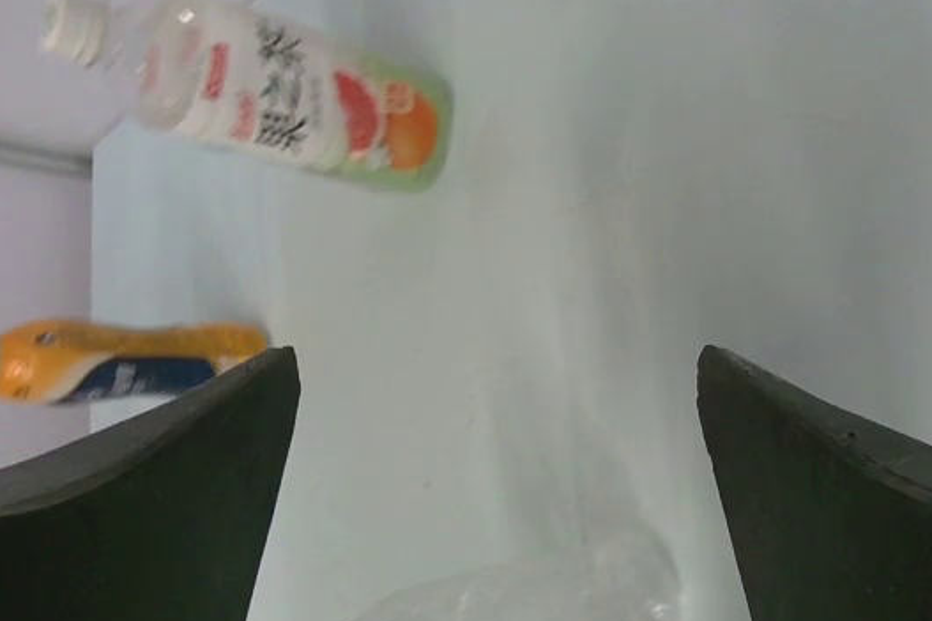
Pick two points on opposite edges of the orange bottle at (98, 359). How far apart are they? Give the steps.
Actual size ~ 5.1 cm
Opposite edges: (98, 326), (98, 398)
Size in pixels = 398 - 326 = 72 px
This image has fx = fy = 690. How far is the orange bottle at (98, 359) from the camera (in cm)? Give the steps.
Depth = focal length * actual size / size in pixels = 690 * 5.1 / 72 = 48.9 cm
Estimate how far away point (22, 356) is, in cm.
44.6
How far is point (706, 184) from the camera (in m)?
0.339
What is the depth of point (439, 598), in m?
0.432
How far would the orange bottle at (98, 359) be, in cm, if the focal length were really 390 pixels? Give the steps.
Depth = focal length * actual size / size in pixels = 390 * 5.1 / 72 = 27.6 cm
